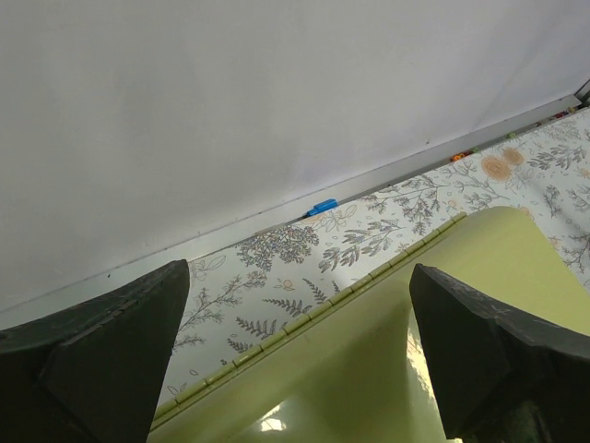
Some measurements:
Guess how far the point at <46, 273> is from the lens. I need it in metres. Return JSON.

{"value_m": 0.321}

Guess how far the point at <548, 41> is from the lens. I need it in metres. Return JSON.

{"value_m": 0.431}

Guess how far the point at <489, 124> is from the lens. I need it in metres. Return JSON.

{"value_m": 0.548}

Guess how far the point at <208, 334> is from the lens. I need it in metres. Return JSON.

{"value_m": 0.333}

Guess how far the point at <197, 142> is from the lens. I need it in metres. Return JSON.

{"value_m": 0.283}

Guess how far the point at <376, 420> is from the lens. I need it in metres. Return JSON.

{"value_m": 0.135}

